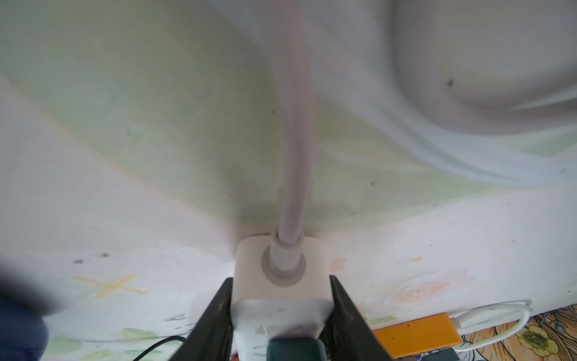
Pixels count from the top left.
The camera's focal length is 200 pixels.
Estimate how far from the lens point <426, 344> is. Give it in inches. Just the number. Answer: 10.5
Estimate how far from the lens point <235, 320> is. Give it in inches. Just the number. Answer: 3.1
Estimate how far from the lens point <281, 300> is. Give it in inches. Just the number. Answer: 2.9
Estimate how far from the lens point <184, 236> is. Give it in inches. Just the number. Answer: 3.3
Estimate how far from the lens point <335, 170> is. Give it in inches. Just the number. Answer: 2.8
Estimate how far from the lens point <413, 29> is. Give it in inches. Just the number. Answer: 1.8
Tell me the distance from the viewpoint to point <90, 286>. Give it in inches. Just the number. Answer: 3.9
Can you estimate how far point <184, 236> is from point <335, 170>? Give it in inches. Just the number. Answer: 2.6
